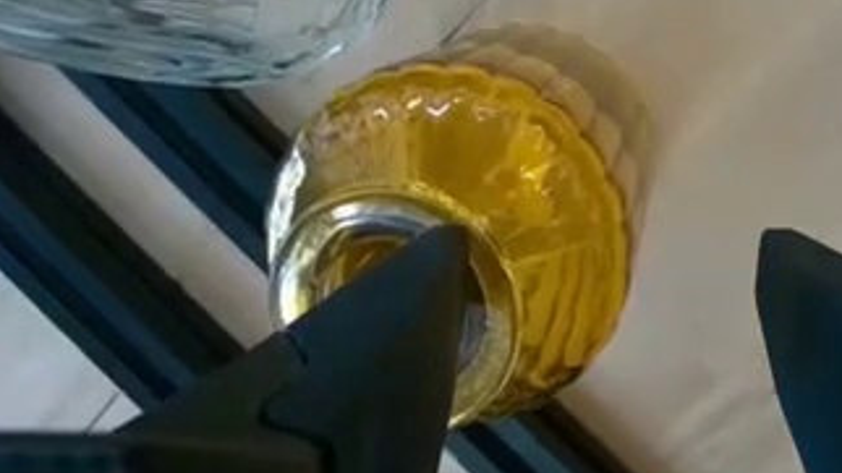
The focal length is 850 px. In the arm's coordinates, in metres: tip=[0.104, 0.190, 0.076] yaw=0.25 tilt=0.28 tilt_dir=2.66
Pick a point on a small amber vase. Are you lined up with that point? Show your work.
Small amber vase: pixel (485, 137)
Where the gripper would land: (673, 136)
Gap right in the image: about -0.020 m
Gap up in the image: about 0.015 m
Image right, in the arm's axes = (cos(yaw), sin(yaw)) = (cos(0.25), sin(0.25)) = (0.969, 0.247)
Image up, in the arm's axes = (-sin(yaw), cos(yaw)) = (-0.247, 0.969)
Move = gap right * image right + gap up * image up = -0.020 * (0.969, 0.247) + 0.015 * (-0.247, 0.969) = (-0.023, 0.010) m
Target = tip + move = (0.104, 0.190) + (-0.023, 0.010) = (0.081, 0.200) m
Length of the move = sqrt((-0.023)^2 + 0.010^2) = 0.025 m
Lined up (within 0.02 m)? 0.025 >= 0.02, so no
